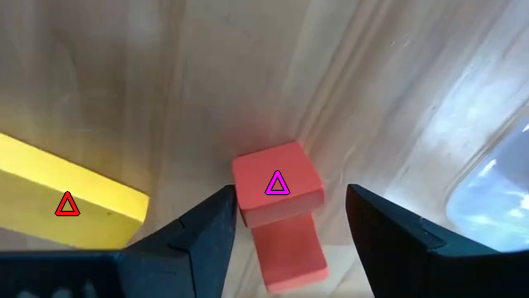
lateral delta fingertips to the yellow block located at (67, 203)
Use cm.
8.0 centimeters to the left
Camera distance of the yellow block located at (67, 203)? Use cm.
9.1 centimeters
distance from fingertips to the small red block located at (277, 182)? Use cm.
1.5 centimeters
